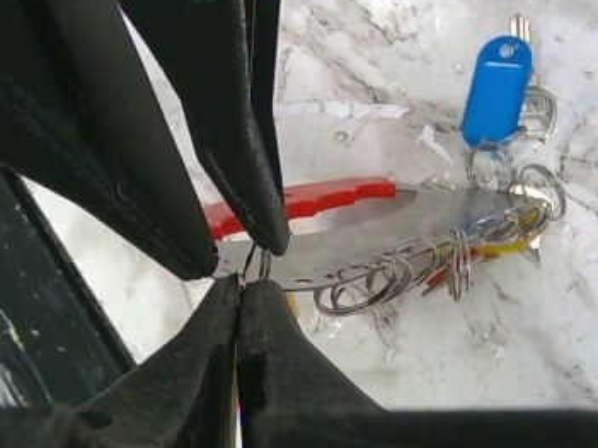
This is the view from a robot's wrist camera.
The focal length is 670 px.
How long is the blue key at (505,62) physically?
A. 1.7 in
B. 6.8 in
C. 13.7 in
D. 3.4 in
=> A.
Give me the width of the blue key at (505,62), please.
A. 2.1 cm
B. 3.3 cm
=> A.
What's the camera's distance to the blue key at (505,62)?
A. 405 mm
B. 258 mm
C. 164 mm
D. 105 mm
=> B.
